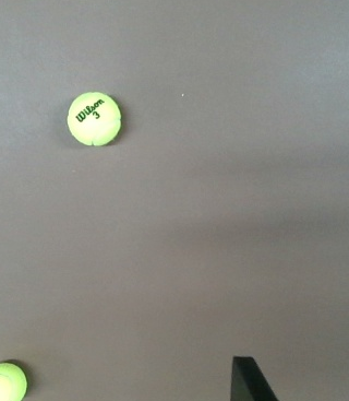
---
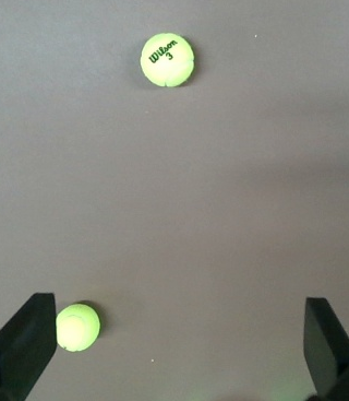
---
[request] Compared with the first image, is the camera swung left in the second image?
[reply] yes
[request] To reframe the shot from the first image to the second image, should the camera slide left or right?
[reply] left
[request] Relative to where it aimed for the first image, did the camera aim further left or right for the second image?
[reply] left
